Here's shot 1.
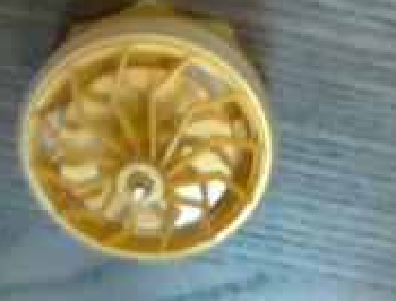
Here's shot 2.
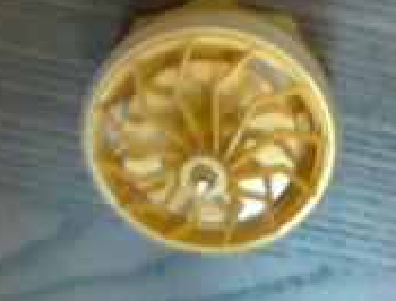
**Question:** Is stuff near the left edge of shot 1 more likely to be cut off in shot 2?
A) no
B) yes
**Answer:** A)

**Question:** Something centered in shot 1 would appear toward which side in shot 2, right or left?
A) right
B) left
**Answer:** A)

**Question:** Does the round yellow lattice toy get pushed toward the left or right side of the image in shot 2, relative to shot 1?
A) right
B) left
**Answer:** A)

